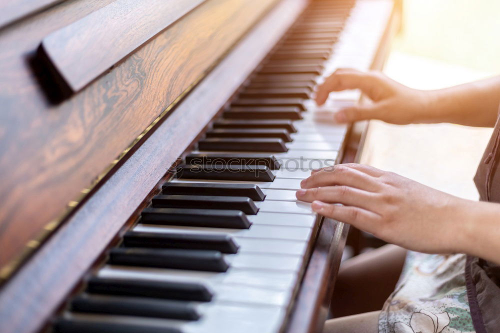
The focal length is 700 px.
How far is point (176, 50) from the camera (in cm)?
70.3
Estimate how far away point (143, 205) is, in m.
0.599
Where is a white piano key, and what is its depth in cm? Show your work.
Location: (205, 277)
Opposite edges: (97, 272), (295, 280)
Span in pixels = √((295 − 97)² + (280 − 272)²) = 198 px
Physical span ≈ 14.6 cm
Depth = focal length × physical span / span in pixels = 700 × 14.6 / 198 = 51.6 cm
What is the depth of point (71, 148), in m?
0.542
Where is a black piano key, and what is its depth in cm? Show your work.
Location: (135, 306)
Opposite edges: (71, 302), (199, 313)
Span in pixels = √((199 − 71)² + (313 − 302)²) = 128 px
Physical span ≈ 9.0 cm
Depth = focal length × physical span / span in pixels = 700 × 9.0 / 128 = 49.2 cm
